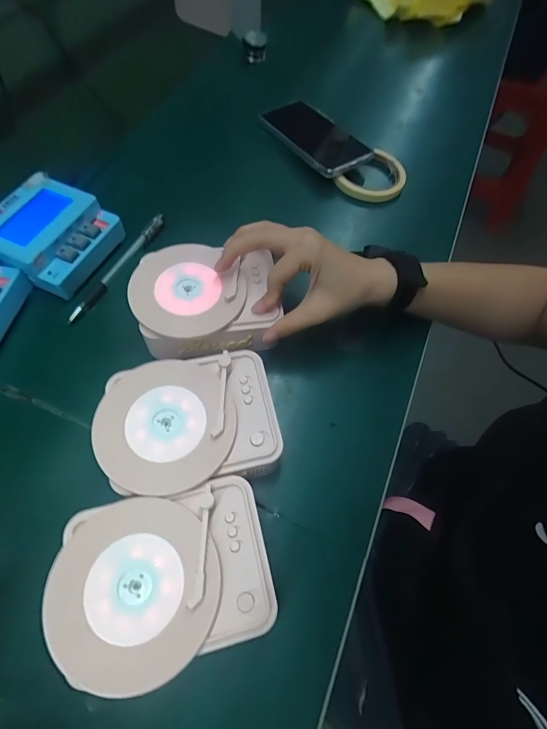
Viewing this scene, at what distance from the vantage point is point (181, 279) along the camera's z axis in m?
0.335

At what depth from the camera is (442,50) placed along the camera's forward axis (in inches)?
30.19

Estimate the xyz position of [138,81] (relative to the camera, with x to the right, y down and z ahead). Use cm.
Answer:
(-28.5, -59.4, 78.4)

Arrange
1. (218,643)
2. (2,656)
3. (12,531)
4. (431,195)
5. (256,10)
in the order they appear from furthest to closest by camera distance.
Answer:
1. (431,195)
2. (256,10)
3. (12,531)
4. (2,656)
5. (218,643)

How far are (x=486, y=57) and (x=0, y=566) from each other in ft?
4.090

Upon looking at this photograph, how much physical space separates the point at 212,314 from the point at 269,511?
169 mm

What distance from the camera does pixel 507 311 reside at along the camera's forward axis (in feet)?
1.190

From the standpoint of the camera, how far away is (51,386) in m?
0.333

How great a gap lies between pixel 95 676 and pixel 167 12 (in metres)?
0.955

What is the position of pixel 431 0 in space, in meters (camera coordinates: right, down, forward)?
(0.290, -0.666, 0.682)

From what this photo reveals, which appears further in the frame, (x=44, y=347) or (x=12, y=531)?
(x=44, y=347)

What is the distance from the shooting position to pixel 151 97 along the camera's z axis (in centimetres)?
80.7

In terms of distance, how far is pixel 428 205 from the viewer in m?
1.279

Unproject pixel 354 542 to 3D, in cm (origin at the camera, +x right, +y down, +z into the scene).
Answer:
(6.4, 13.9, 29.1)

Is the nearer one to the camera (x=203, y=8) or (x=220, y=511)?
(x=220, y=511)

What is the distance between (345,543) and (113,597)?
0.166 m

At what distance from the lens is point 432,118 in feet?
3.104

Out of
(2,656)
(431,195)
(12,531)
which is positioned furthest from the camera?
(431,195)

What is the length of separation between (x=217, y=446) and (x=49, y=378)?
180 millimetres

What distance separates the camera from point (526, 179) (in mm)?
1432

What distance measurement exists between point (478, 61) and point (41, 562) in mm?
1210

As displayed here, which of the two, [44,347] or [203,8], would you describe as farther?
[203,8]

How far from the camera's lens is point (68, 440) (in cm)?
31.4
